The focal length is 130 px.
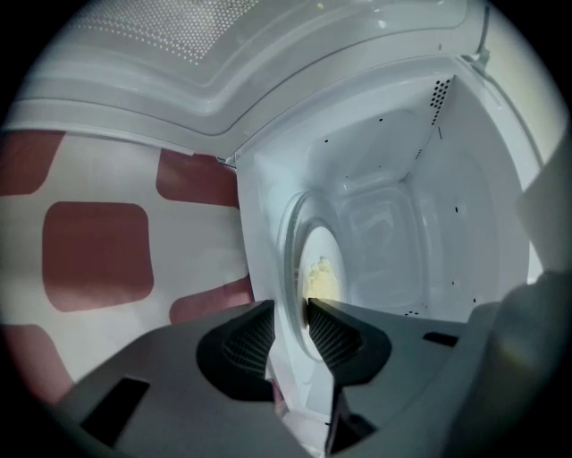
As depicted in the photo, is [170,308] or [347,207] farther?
[347,207]

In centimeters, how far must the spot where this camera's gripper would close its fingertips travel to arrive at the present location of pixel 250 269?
4.6

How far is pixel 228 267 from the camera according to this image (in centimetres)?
11.9

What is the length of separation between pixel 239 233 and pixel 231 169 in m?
0.07

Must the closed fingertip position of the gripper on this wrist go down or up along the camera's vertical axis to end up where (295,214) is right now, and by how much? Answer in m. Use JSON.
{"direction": "up", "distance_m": 0.072}

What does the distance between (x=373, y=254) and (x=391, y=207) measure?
115 millimetres

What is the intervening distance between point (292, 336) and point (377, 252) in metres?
0.27

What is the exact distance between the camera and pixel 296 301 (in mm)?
110

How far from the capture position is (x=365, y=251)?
29.0cm

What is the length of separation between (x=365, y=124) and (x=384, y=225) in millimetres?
230

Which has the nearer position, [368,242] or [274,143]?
[274,143]

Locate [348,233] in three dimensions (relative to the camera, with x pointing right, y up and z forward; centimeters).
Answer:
(14.4, 0.0, 30.8)

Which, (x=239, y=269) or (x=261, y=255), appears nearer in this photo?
(x=261, y=255)

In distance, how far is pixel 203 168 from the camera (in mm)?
110

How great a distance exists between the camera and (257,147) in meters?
0.10

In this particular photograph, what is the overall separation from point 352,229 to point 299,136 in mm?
264

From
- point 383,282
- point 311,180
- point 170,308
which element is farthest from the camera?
point 383,282

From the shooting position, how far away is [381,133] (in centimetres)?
11.5

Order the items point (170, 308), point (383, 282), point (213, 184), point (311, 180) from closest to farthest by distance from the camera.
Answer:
1. point (170, 308)
2. point (213, 184)
3. point (311, 180)
4. point (383, 282)

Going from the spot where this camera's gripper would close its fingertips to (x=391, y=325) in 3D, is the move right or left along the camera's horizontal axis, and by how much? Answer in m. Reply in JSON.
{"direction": "right", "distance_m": 0.041}

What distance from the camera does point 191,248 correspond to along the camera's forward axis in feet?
0.31

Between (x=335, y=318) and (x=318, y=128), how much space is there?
0.13 meters

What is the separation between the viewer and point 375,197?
0.874ft

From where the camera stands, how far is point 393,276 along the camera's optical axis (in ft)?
0.82

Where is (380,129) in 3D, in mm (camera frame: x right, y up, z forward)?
(99, 112, 107)

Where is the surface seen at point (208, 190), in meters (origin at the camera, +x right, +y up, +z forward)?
(-0.075, 0.041, 0.114)

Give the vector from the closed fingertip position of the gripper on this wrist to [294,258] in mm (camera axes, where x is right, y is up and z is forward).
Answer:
(-2, 30, 10)
